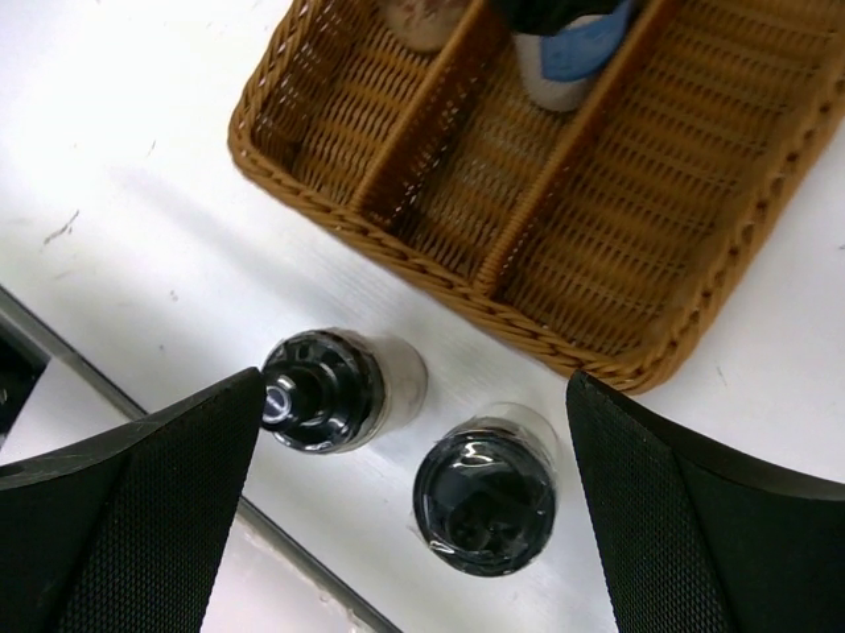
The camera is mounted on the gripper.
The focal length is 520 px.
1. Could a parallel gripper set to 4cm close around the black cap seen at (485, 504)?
No.
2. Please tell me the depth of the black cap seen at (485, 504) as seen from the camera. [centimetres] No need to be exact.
21cm.
